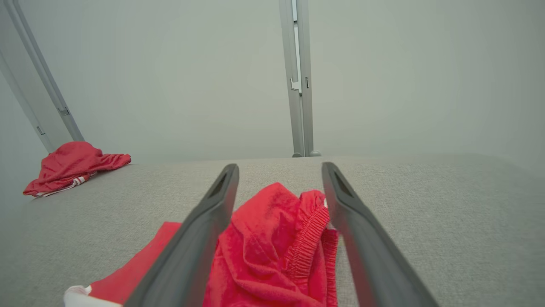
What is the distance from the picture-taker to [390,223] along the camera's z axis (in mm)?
266

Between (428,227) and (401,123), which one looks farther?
(401,123)

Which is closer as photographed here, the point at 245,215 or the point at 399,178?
the point at 245,215

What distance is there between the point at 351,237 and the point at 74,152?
0.67 meters

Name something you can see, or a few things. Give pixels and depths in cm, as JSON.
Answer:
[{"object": "bunched garment", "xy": [272, 238], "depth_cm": 19.0}]

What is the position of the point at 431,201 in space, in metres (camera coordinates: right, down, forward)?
(0.226, 0.069, 0.293)

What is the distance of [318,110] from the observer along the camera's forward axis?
27.75 inches

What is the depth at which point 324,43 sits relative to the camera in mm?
616

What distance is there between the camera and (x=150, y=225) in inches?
12.36

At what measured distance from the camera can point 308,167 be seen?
42.1 cm

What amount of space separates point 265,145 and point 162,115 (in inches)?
16.45

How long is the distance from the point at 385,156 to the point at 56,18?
1174 mm

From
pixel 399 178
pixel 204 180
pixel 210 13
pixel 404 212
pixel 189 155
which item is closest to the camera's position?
pixel 404 212

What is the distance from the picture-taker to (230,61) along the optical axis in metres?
0.68

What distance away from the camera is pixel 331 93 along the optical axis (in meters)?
0.67

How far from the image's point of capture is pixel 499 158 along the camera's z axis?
0.41 metres

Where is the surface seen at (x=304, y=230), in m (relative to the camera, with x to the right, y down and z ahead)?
(0.030, 0.074, 0.199)

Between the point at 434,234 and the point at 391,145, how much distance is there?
0.52 metres
